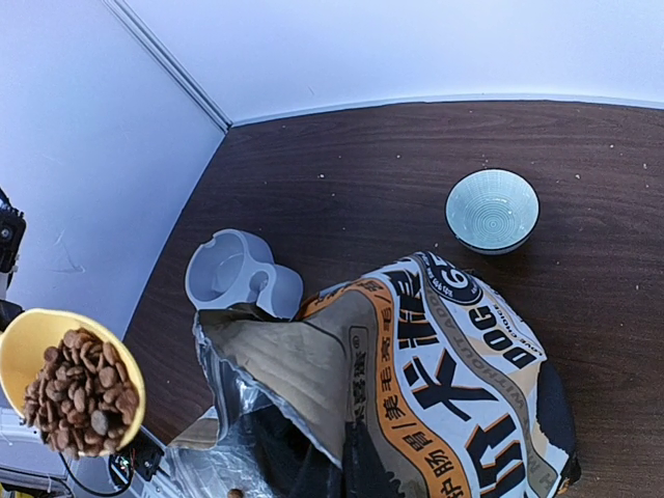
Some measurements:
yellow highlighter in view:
NO
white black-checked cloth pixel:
not in this picture
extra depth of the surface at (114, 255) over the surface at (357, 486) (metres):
0.617
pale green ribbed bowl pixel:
(492, 211)
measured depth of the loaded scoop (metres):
0.094
